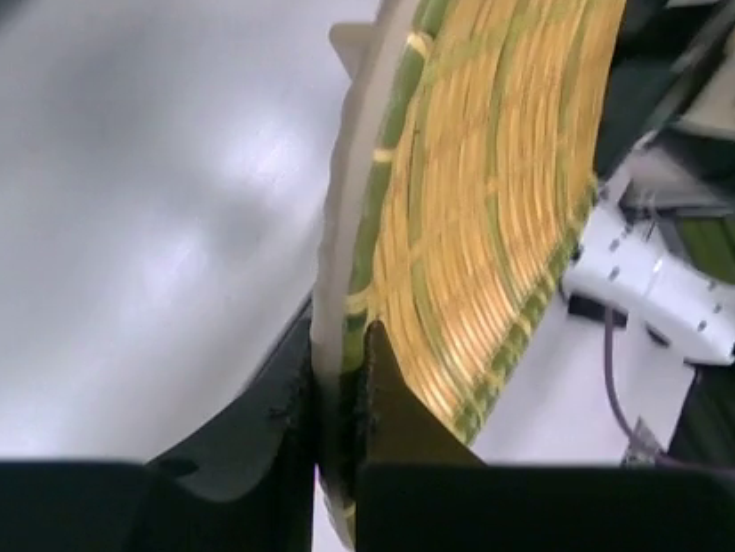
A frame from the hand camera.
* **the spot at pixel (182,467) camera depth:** 7cm
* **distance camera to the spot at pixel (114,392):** 44cm
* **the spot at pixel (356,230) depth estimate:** 11cm
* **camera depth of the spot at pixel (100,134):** 42cm
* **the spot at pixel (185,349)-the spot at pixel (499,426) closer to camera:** the spot at pixel (185,349)
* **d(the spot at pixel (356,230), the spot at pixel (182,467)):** 5cm
